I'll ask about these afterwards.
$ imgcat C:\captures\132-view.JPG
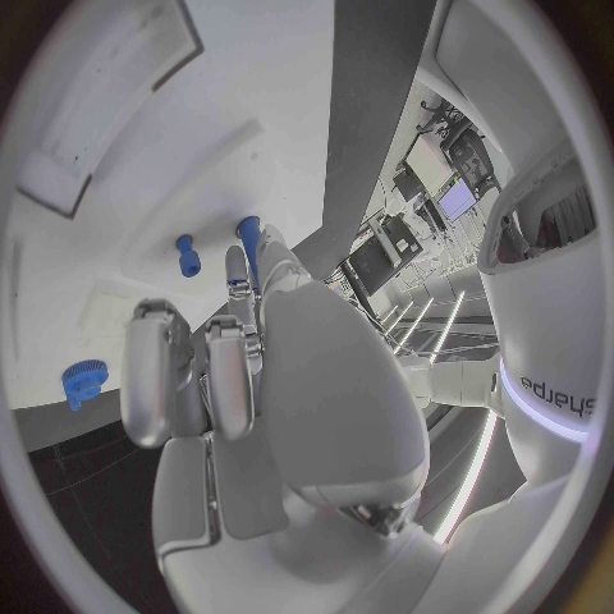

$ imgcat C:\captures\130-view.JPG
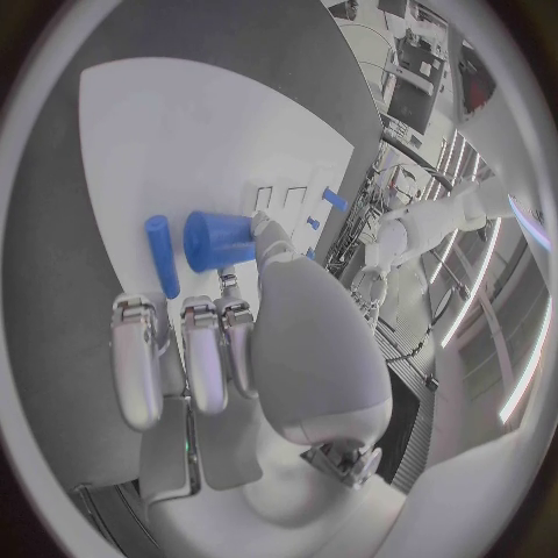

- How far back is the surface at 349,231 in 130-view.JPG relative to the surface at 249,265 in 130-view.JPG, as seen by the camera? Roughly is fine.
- 0.50 meters.
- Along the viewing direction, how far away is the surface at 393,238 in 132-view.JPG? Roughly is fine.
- 1.22 meters.
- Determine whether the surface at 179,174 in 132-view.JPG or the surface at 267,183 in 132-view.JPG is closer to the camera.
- The surface at 179,174 in 132-view.JPG.
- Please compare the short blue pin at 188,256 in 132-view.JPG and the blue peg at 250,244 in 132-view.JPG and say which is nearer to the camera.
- The short blue pin.
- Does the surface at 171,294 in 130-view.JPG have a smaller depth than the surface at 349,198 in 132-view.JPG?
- Yep.
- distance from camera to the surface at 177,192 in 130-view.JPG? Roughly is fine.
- 0.08 meters.
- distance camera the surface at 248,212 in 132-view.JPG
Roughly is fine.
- 0.12 meters.
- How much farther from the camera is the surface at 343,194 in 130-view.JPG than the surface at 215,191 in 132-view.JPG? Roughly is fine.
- 0.30 meters.
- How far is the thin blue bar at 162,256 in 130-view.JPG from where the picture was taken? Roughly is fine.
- 0.09 meters.
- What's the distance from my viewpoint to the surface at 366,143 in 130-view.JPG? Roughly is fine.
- 0.33 meters.
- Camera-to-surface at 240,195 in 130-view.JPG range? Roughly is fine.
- 0.12 meters.
